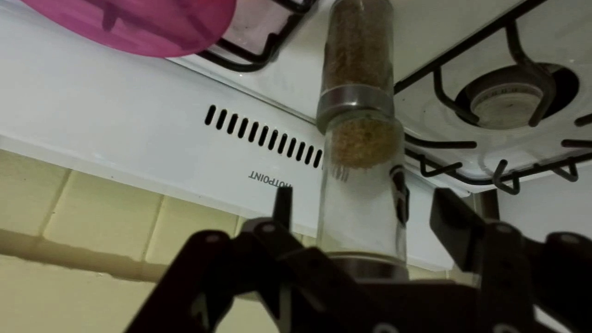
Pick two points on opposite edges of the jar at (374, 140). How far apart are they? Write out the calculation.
Physical size ≈ 4.1 cm
Edge pixels: (325, 140), (404, 140)
Apparent size = 404 - 325 = 79 px
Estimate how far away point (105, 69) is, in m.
0.268
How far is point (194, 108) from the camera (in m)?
0.297
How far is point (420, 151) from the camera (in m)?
0.386
